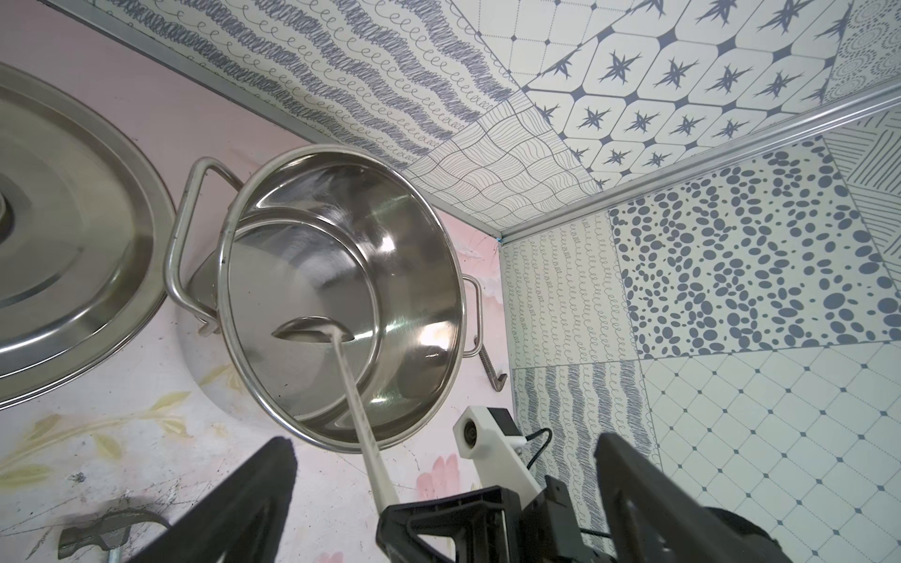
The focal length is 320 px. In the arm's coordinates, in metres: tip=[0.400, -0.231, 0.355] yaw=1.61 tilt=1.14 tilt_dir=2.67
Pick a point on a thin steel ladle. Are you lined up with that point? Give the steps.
Thin steel ladle: pixel (305, 329)
Where the gripper would land if lowered vertically: (186, 442)
Gap right in the picture ≈ 0.089 m
Gap up in the picture ≈ 0.120 m
Picture right, in the arm's axes = (cos(yaw), sin(yaw)) = (cos(1.61), sin(1.61)) = (-0.039, 0.999)
Picture up, in the arm's axes = (-sin(yaw), cos(yaw)) = (-0.999, -0.039)
Move = gap right × picture right + gap up × picture up = 0.089 × (-0.039, 0.999) + 0.120 × (-0.999, -0.039) = (-0.123, 0.084) m
Target = tip + move = (0.400, -0.231) + (-0.123, 0.084) = (0.277, -0.147) m
Length of the move = √((-0.123)² + 0.084²) = 0.149 m
Lined up (within 0.02 m)? 0.149 ≥ 0.02, so no
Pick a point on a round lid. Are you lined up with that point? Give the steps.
Round lid: pixel (86, 208)
Where the gripper would land if lowered vertically: (186, 442)
Gap right in the picture ≈ -0.127 m
Gap up in the picture ≈ 0.172 m
Picture right, in the arm's axes = (cos(yaw), sin(yaw)) = (cos(1.61), sin(1.61)) = (-0.039, 0.999)
Picture up, in the arm's axes = (-sin(yaw), cos(yaw)) = (-0.999, -0.039)
Move = gap right × picture right + gap up × picture up = -0.127 × (-0.039, 0.999) + 0.172 × (-0.999, -0.039) = (-0.167, -0.134) m
Target = tip + move = (0.400, -0.231) + (-0.167, -0.134) = (0.233, -0.365) m
Length of the move = √((-0.167)² + (-0.134)²) = 0.214 m
Lined up (within 0.02 m)? 0.214 ≥ 0.02, so no
